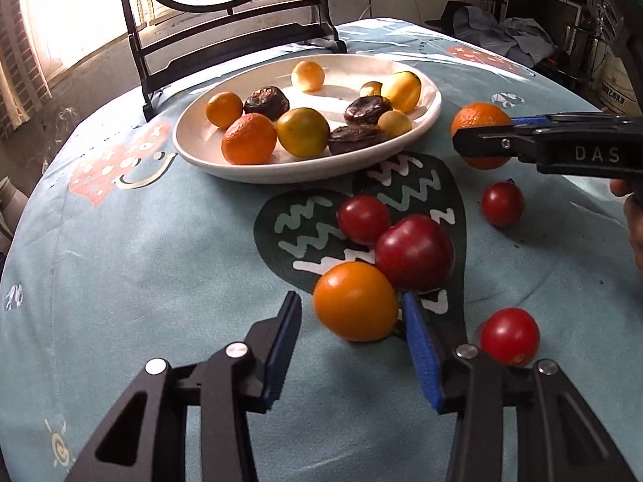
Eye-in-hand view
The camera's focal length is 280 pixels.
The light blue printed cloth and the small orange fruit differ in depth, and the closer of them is the small orange fruit.
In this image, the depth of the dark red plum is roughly 5 inches.
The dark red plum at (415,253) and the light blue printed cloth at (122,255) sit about 8 inches from each other.
